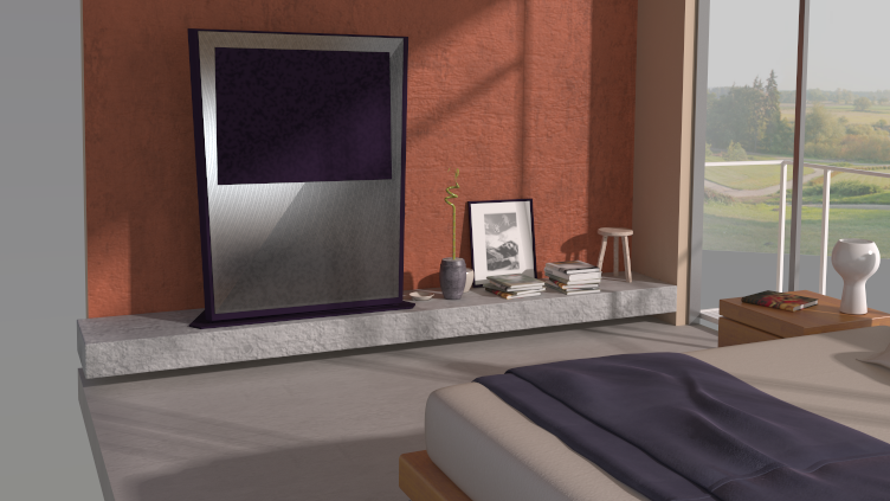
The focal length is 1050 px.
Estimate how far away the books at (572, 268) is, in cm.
679.6
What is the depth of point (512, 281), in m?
6.612
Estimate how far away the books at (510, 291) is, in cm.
663.2
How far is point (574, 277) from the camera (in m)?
6.783
